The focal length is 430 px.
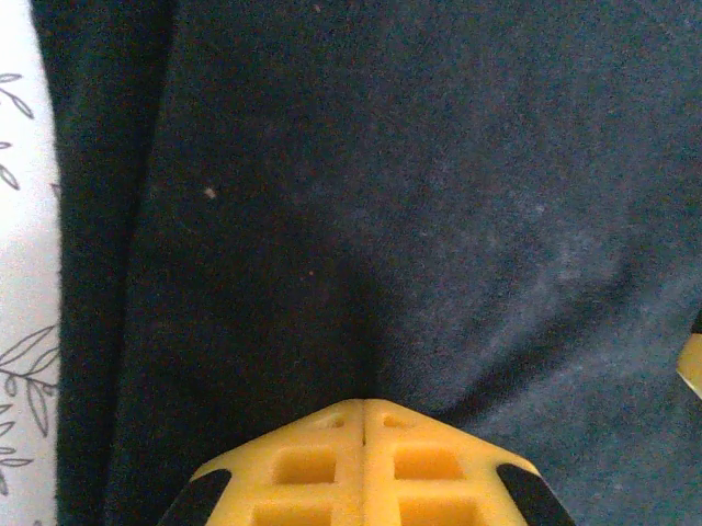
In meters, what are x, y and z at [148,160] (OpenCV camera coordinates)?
(-0.034, -0.017, 0.070)

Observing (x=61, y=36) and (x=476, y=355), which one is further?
(x=476, y=355)

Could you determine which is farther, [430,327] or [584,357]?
[584,357]

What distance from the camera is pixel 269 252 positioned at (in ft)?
0.26

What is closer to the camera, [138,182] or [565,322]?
[138,182]

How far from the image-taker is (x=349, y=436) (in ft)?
0.24

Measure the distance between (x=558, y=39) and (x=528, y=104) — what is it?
18 millimetres

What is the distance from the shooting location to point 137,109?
6.8cm

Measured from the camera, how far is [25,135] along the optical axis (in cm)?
6.0

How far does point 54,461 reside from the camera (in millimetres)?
69

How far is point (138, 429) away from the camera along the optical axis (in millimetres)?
74

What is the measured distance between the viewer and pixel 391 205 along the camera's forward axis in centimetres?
8.9

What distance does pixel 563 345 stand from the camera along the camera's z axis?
0.12m

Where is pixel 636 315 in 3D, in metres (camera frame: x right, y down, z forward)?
(0.088, 0.016, 0.132)

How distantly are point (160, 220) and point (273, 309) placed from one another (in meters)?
0.03

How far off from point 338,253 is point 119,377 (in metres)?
0.04

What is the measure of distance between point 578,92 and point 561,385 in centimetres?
8.0

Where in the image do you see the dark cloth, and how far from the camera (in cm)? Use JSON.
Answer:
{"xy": [384, 197], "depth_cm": 8.8}
